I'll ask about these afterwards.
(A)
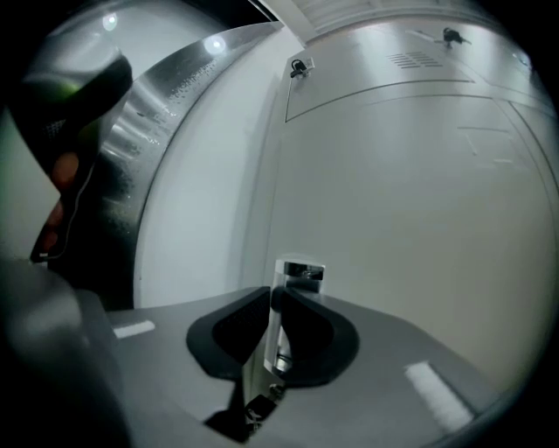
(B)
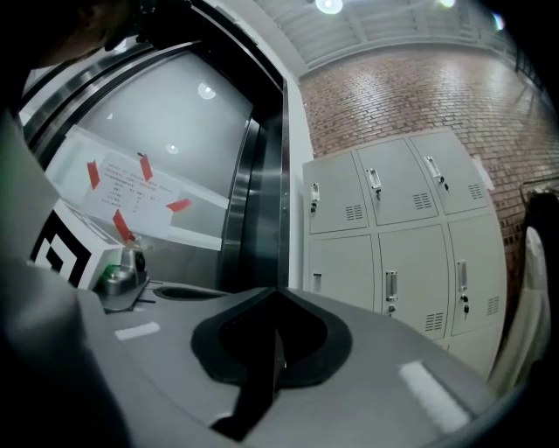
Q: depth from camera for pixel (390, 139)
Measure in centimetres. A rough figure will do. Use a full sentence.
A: Pixel (390, 139) lies at roughly 48 centimetres from the camera.
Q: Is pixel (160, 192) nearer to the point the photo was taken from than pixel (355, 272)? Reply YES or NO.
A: YES
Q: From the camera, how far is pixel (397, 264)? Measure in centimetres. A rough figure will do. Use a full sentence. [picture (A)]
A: The scene depth at pixel (397, 264) is 6 centimetres.
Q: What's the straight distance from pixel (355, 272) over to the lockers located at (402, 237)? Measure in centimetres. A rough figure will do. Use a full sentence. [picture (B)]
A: The lockers located at (402, 237) lie at a distance from pixel (355, 272) of about 22 centimetres.
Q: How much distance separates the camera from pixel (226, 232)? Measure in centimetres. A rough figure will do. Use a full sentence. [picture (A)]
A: The image puts pixel (226, 232) at a depth of 14 centimetres.
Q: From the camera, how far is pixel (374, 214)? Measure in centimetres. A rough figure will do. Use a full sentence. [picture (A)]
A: Along the camera's viewing axis, pixel (374, 214) is 8 centimetres out.
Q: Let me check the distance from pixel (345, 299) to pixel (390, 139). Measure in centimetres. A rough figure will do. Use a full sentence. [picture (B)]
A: Pixel (345, 299) and pixel (390, 139) are 77 centimetres apart.
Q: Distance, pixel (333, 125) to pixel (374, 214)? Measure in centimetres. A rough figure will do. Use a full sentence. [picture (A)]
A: Measured in 3D, the distance from pixel (333, 125) to pixel (374, 214) is 10 centimetres.
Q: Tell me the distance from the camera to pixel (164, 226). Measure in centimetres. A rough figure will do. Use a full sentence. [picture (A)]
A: Pixel (164, 226) sits 9 centimetres from the camera.
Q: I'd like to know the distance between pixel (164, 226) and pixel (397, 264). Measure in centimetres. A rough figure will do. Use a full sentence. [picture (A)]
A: Taking depth into account, pixel (164, 226) and pixel (397, 264) are 17 centimetres apart.
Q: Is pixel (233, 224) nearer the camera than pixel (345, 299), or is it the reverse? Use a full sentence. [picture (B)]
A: Between pixel (233, 224) and pixel (345, 299), the one more in the foreground is pixel (345, 299).
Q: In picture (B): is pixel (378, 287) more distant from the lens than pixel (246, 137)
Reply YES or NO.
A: NO
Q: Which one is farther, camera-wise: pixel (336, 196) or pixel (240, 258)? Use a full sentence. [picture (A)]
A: Between pixel (336, 196) and pixel (240, 258), the greater distance from the camera belongs to pixel (240, 258).
